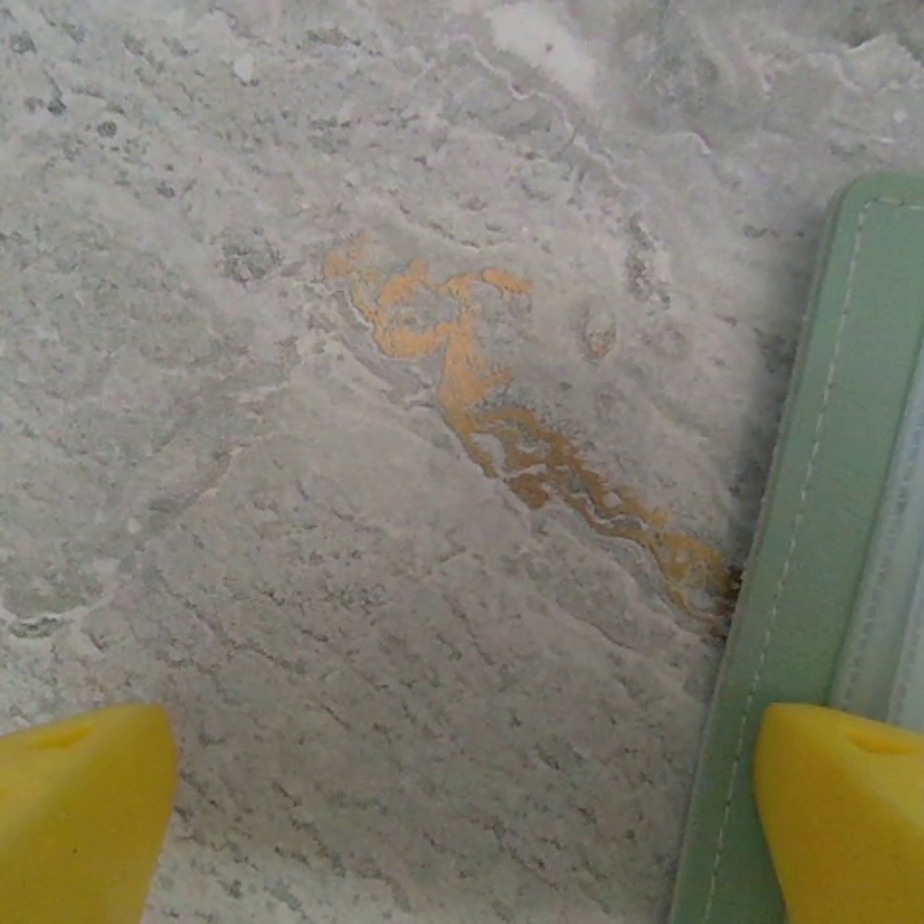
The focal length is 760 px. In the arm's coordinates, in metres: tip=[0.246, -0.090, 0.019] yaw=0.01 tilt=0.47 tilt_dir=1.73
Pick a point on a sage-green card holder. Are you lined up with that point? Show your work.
Sage-green card holder: pixel (838, 495)
Going straight down, the gripper lands at: (467, 726)
Offset right in the picture ~ 0.046 m
Offset up in the picture ~ 0.031 m
Picture right, in the arm's axes = (cos(yaw), sin(yaw)) = (cos(0.01), sin(0.01)) = (1.000, 0.010)
Picture up, in the arm's axes = (-sin(yaw), cos(yaw)) = (-0.010, 1.000)
Move = offset right * picture right + offset up * picture up = 0.046 * (1.000, 0.010) + 0.031 * (-0.010, 1.000) = (0.046, 0.031) m
Target = tip + move = (0.246, -0.090) + (0.046, 0.031) = (0.292, -0.059) m
Length of the move = sqrt(0.046**2 + 0.031**2) = 0.055 m
Lined up (within 0.02 m)? 0.055 >= 0.02, so no
